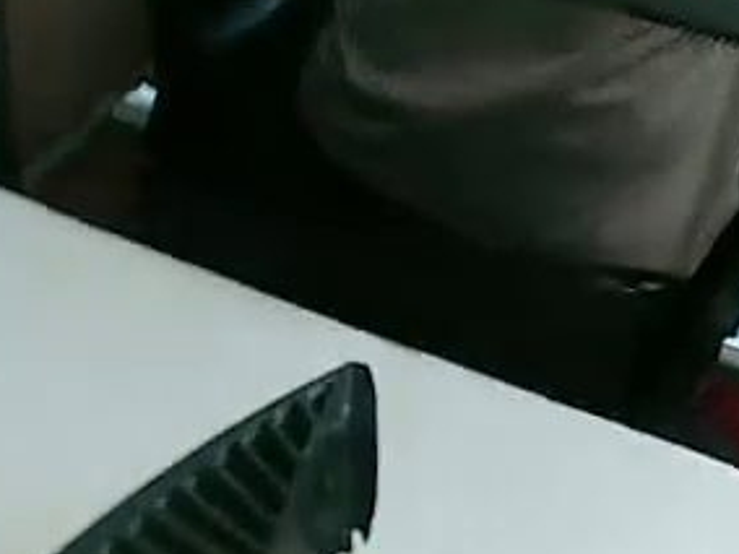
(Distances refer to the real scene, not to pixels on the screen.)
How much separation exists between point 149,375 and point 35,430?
5.7 cm

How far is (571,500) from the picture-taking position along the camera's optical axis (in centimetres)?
53.5

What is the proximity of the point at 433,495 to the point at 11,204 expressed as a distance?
0.871 feet

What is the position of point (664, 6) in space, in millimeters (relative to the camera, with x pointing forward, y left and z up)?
(611, -157, 144)

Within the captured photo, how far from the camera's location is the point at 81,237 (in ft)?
1.984

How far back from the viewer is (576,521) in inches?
20.71

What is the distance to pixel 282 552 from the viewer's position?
0.356ft

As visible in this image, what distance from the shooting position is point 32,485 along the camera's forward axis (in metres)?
0.488

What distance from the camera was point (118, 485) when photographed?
1.628ft

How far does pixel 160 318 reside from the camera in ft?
1.876

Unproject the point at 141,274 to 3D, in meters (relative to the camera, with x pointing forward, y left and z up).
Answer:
(0.593, 0.113, 0.002)

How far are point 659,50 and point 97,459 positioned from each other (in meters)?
0.415

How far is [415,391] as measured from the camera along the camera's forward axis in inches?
22.31

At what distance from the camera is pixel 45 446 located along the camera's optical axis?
0.504m

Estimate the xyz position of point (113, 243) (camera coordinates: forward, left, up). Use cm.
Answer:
(60.6, 13.0, 1.8)
